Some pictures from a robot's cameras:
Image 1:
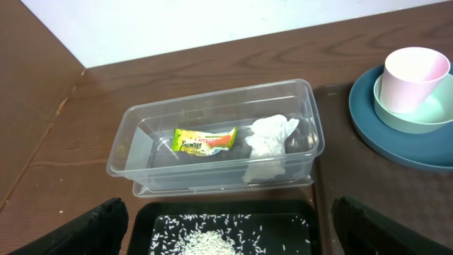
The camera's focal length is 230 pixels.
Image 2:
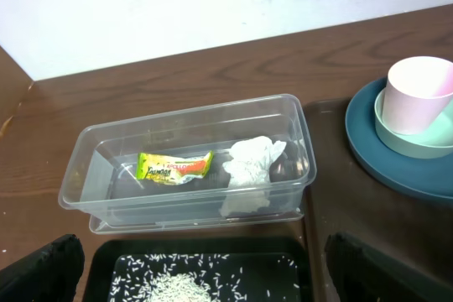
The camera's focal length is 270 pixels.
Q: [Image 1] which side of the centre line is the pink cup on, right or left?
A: right
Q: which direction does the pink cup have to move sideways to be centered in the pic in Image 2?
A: left
